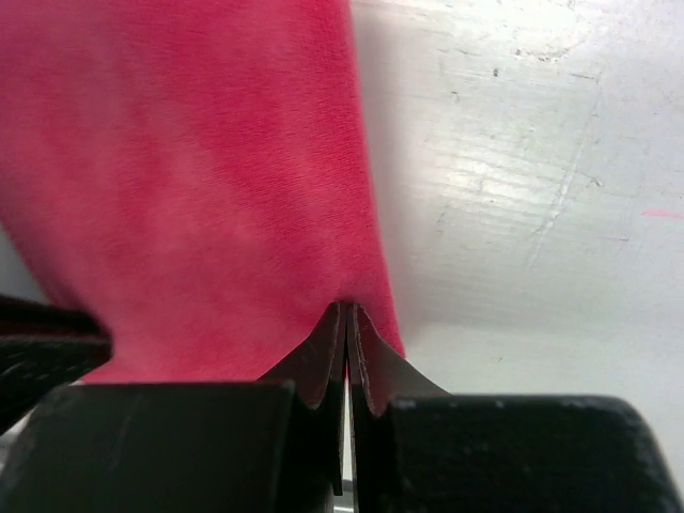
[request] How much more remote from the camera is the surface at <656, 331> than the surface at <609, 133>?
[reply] Relative to the camera, the surface at <656, 331> is deeper than the surface at <609, 133> by 0.035 meters.
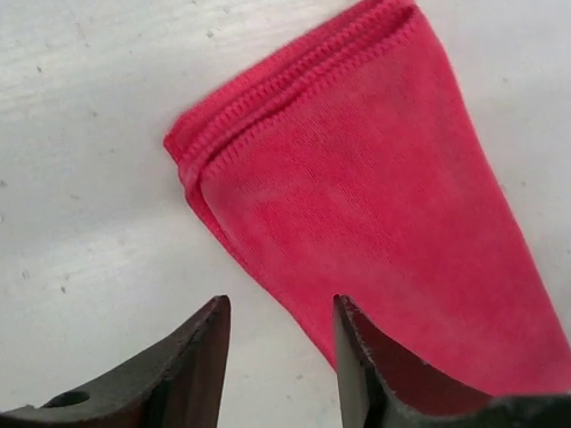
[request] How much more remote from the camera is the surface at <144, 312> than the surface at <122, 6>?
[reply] Relative to the camera, the surface at <144, 312> is deeper than the surface at <122, 6> by 0.044 meters.
